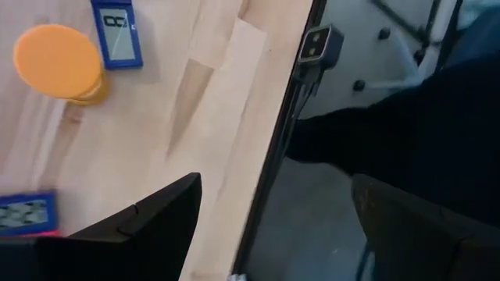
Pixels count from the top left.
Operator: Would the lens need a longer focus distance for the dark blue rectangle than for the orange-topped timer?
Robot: Yes
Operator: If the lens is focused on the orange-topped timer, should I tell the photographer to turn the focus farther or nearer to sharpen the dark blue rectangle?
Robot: Farther
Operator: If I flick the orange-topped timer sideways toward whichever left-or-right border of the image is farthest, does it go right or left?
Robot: Right
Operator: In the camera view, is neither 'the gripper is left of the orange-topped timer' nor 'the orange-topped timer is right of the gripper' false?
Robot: No
